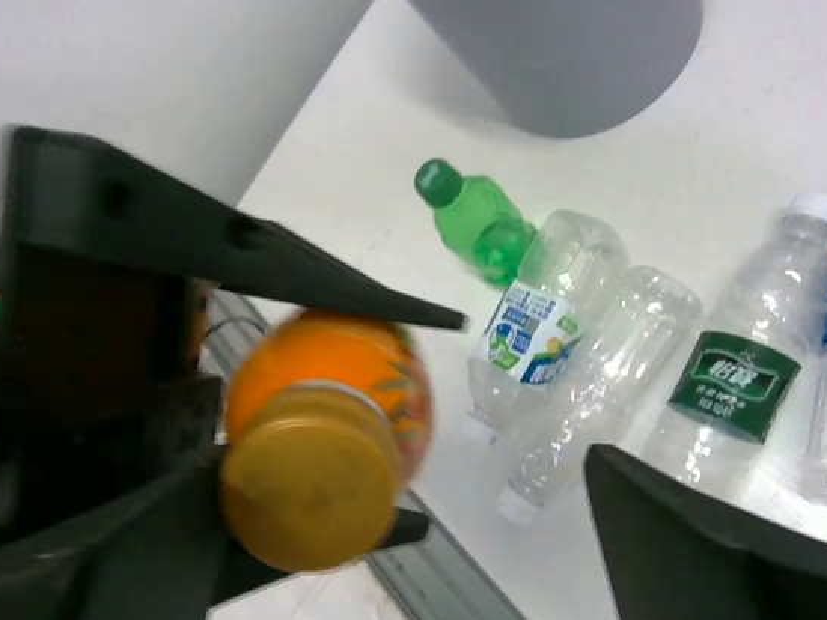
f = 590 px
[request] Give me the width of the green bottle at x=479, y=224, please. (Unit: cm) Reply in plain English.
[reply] It measures about 5.9 cm.
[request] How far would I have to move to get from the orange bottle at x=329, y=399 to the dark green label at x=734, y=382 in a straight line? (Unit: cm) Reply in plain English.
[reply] Roughly 32.2 cm.
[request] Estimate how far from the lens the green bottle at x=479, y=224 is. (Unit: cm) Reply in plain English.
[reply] Estimated at 44.7 cm.
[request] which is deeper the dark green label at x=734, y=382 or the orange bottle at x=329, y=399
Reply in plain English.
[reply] That's the dark green label.
